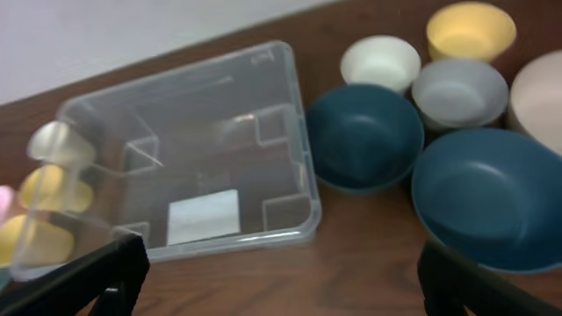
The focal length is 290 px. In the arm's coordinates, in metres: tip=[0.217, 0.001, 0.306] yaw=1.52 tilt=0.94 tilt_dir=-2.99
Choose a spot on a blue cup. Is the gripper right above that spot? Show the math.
Blue cup: at (363, 123)
Going straight down, the gripper lands at: (344, 294)
Gap right in the image ≈ 0.054 m
Gap up in the image ≈ 0.249 m
Image right, in the arm's axes = (cos(yaw), sin(yaw)) = (cos(1.52), sin(1.52)) = (0.051, 0.999)
Image up, in the arm's axes = (-sin(yaw), cos(yaw)) = (-0.999, 0.051)
Move = gap right × image right + gap up × image up = 0.054 × (0.051, 0.999) + 0.249 × (-0.999, 0.051) = (-0.246, 0.067) m
New position = tip + move = (0.217, 0.001) + (-0.246, 0.067) = (-0.029, 0.068) m
Length of the move = √((-0.246)² + 0.067²) = 0.255 m
Lined up (within 0.02 m)? 0.255 ≥ 0.02, so no
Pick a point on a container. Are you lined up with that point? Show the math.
Container: at (198, 176)
Going straight down, the gripper lands at: (344, 294)
Gap right in the image ≈ -0.231 m
Gap up in the image ≈ 0.184 m
Image right, in the arm's axes = (cos(yaw), sin(yaw)) = (cos(1.52), sin(1.52)) = (0.051, 0.999)
Image up, in the arm's axes = (-sin(yaw), cos(yaw)) = (-0.999, 0.051)
Move = gap right × image right + gap up × image up = -0.231 × (0.051, 0.999) + 0.184 × (-0.999, 0.051) = (-0.196, -0.221) m
New position = tip + move = (0.217, 0.001) + (-0.196, -0.221) = (0.021, -0.220) m
Length of the move = √((-0.196)² + (-0.221)²) = 0.295 m
Lined up (within 0.02 m)? 0.295 ≥ 0.02, so no
